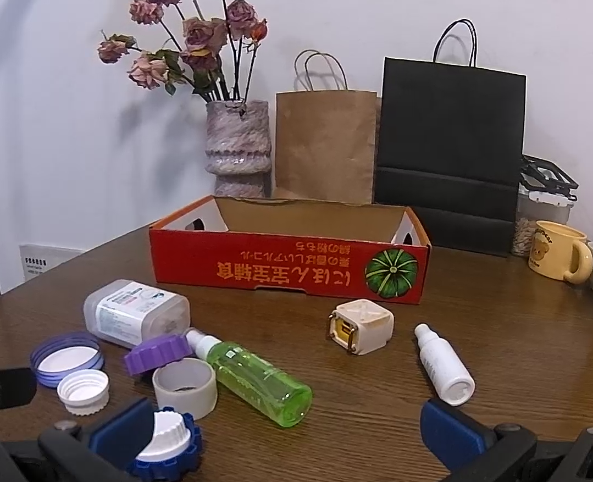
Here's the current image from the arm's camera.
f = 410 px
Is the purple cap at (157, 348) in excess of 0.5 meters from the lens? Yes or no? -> No
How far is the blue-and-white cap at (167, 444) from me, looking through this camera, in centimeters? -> 20.4 centimeters
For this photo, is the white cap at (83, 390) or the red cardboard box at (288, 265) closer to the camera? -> The white cap
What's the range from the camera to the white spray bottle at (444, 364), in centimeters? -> 28.9 centimeters
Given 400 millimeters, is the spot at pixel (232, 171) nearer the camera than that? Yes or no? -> No
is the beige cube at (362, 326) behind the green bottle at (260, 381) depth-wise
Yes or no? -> Yes
